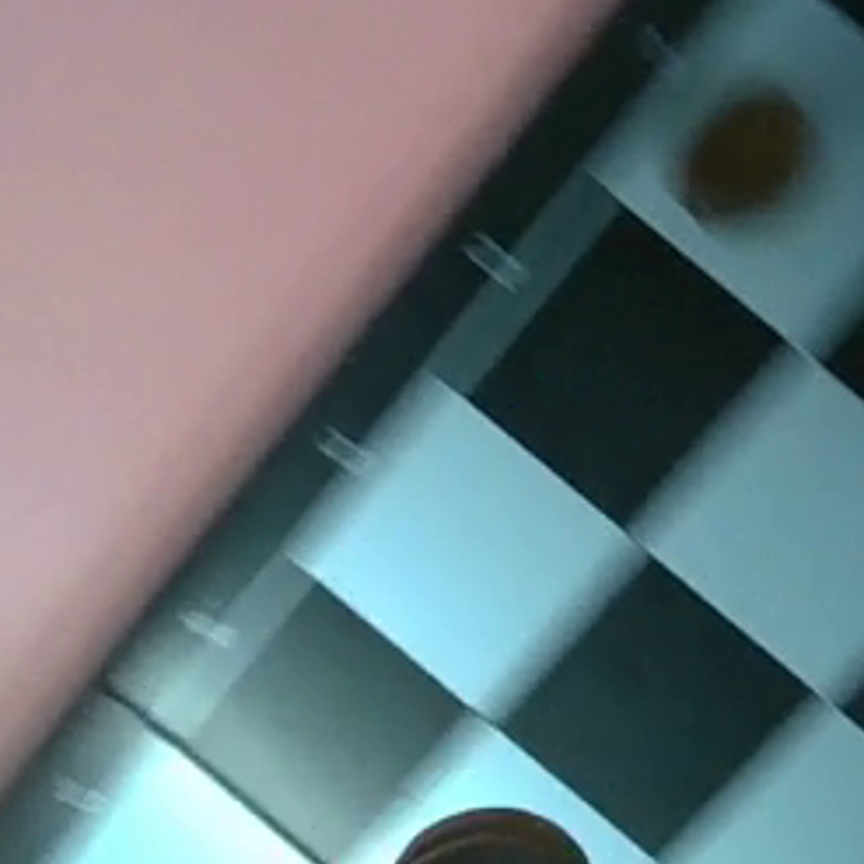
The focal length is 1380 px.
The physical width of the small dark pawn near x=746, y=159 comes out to 1.8 cm.
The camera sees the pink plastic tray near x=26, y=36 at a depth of 19.1 cm.
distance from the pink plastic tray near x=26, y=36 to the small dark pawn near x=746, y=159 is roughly 10.2 cm
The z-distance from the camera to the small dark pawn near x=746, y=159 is 16.5 cm.
